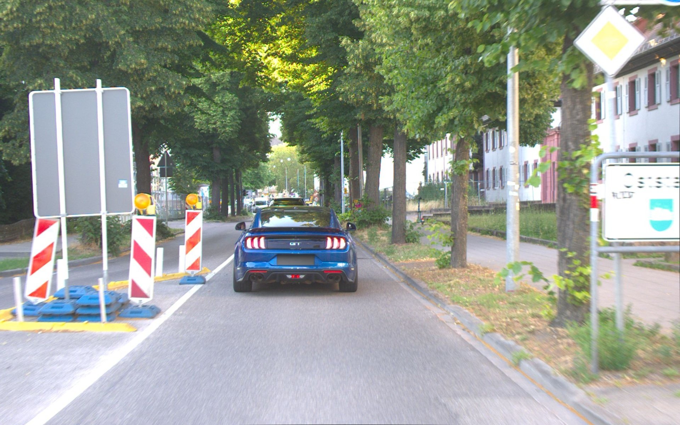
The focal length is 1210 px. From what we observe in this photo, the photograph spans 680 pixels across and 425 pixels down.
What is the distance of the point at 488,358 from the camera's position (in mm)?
11371

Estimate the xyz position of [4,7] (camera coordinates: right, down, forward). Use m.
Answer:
(-8.92, -5.33, 32.51)

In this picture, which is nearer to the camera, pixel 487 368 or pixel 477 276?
pixel 487 368

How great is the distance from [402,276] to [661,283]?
601 cm

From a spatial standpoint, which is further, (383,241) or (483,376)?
(383,241)

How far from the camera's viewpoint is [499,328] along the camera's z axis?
1271 centimetres

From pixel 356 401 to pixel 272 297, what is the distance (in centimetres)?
895

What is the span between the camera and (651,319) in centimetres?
1346

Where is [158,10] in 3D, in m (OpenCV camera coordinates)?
(-4.88, -5.35, 33.04)

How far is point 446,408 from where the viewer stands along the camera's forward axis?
8.87 meters

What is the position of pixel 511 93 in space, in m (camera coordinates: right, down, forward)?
(2.90, -1.90, 20.21)

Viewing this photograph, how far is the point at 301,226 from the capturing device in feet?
58.2

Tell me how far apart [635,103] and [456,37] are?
37244 mm

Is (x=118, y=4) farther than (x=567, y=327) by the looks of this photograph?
Yes

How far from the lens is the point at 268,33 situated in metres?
49.8

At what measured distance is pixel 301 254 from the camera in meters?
17.5

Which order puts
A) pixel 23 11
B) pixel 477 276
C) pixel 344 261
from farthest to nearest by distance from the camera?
pixel 23 11 > pixel 477 276 > pixel 344 261

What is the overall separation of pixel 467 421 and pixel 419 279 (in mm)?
13119

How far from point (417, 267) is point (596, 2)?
13.2 m

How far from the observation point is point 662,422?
774 centimetres

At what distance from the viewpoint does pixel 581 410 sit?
8.66 m

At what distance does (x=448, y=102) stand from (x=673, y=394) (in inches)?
504

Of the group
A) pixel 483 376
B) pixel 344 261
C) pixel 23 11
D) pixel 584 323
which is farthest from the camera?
pixel 23 11
